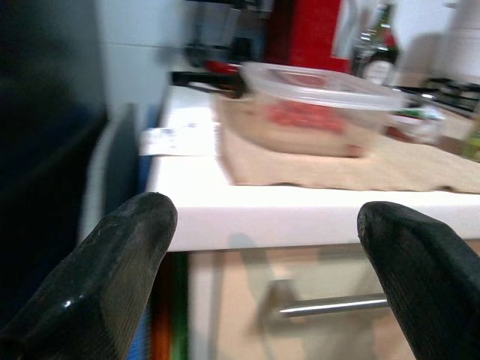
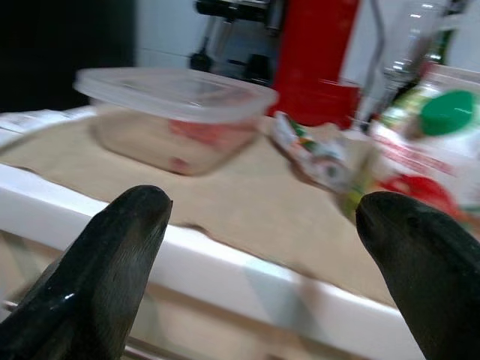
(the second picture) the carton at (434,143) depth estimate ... 17.3 centimeters.
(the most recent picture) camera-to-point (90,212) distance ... 18.8 centimeters.
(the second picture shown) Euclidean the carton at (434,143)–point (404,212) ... 12.0 centimeters.
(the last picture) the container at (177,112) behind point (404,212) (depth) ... 13.5 centimeters.
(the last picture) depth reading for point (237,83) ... 37.8 centimeters.
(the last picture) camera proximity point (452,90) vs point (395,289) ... Point (395,289).
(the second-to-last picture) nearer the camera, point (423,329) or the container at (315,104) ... Point (423,329).
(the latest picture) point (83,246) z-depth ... 6.3 centimeters.
